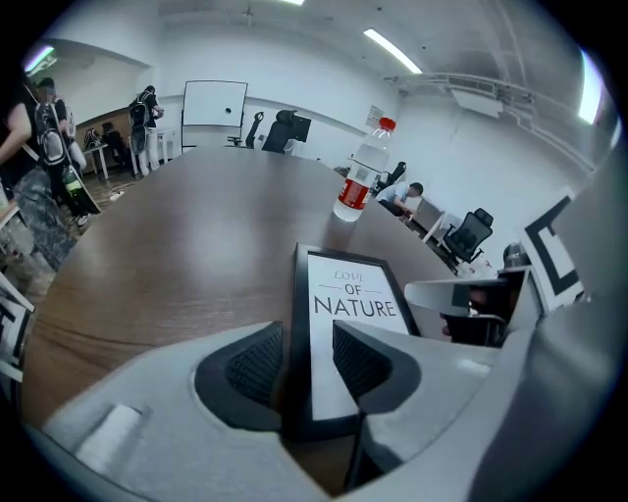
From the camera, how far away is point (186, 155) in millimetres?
449

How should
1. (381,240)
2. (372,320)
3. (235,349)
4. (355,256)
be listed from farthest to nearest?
(381,240), (355,256), (372,320), (235,349)

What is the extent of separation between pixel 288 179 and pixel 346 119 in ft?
13.190

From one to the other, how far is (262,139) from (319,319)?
3.385m

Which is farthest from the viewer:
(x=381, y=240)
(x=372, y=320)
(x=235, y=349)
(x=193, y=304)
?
(x=381, y=240)

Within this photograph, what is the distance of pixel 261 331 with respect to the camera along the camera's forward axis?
0.097 meters

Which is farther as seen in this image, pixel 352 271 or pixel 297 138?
pixel 297 138

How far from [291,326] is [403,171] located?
13.677 feet

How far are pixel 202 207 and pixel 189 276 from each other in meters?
0.151

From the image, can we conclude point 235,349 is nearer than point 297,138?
Yes

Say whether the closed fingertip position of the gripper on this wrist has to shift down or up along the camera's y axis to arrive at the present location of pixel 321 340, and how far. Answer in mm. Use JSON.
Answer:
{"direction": "down", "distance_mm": 30}

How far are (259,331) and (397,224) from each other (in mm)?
493

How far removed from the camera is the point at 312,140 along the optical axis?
3.165 m

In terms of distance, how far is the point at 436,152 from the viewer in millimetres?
2363

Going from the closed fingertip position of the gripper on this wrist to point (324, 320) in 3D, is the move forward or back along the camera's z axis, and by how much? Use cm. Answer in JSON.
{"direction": "forward", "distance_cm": 2.5}

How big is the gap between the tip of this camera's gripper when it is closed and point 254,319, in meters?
0.063

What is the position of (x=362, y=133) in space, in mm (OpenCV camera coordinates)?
(1427, -3123, 3340)

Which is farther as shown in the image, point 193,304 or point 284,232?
point 284,232

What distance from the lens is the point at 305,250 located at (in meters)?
0.203

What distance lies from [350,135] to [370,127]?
2.165 ft

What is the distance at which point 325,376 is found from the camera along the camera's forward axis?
95 millimetres

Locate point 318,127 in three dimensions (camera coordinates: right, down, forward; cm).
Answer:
(19.4, -287.9, 298.0)

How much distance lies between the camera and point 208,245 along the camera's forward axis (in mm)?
170

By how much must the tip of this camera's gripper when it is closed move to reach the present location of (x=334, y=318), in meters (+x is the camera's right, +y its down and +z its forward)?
(0.016, 0.018, 0.030)

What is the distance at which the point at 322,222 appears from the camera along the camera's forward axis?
29.7 cm

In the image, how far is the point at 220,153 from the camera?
1.793ft

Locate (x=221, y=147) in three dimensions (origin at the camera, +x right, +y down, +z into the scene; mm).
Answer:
(-495, -558, 657)
